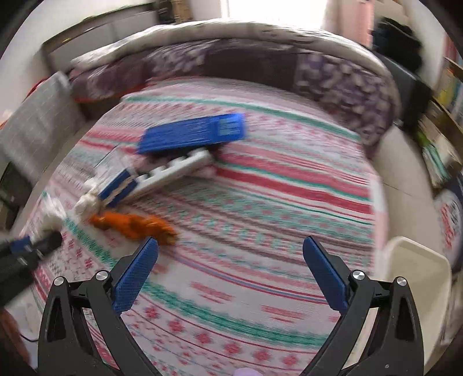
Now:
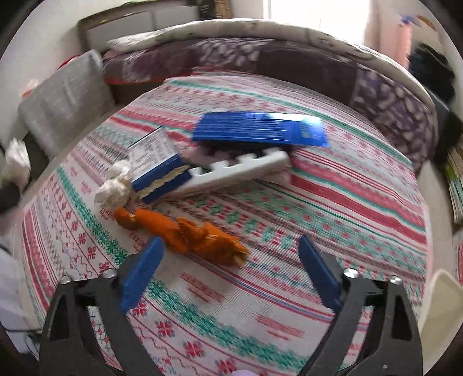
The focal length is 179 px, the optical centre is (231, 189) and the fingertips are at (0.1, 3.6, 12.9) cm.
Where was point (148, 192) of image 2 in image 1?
[111, 199]
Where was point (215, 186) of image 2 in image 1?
[156, 187]
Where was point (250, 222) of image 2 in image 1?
[183, 211]
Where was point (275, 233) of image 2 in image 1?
[202, 217]
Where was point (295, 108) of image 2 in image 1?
[229, 106]
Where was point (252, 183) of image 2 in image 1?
[184, 180]
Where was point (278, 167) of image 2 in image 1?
[198, 164]
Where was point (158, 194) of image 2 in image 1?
[117, 200]
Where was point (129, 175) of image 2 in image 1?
[96, 188]
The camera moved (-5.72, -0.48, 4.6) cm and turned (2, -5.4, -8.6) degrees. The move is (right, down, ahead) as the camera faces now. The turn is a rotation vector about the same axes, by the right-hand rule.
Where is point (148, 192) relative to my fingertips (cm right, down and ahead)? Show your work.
Same point in image 1: (111, 199)
Lens distortion: too large to triangulate
Depth by eye ≈ 15.7 cm
Right of the camera ≈ -7.9 cm
Down from the camera ≈ 0.4 cm
From the fingertips = (right, down, depth) − fingertips = (-7.9, 0.4, 15.7) − (0.1, 3.6, 12.9) = (-8.0, -3.2, 2.8) cm
Between the fingers? no
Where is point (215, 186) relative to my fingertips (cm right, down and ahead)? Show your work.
Same point in image 1: (156, 187)
Lens distortion: too large to triangulate
Depth by eye ≈ 16.7 cm
Right of the camera = (x − centre x) × depth / focal length = (215 − 231) × 16.7 / 179 = -1.5 cm
Down from the camera = (y − centre y) × depth / focal length = (186 − 189) × 16.7 / 179 = -0.3 cm
From the fingertips = (right, down, depth) − fingertips = (-1.5, -0.3, 16.7) − (0.1, 3.6, 12.9) = (-1.6, -3.9, 3.8) cm
Between the fingers? no
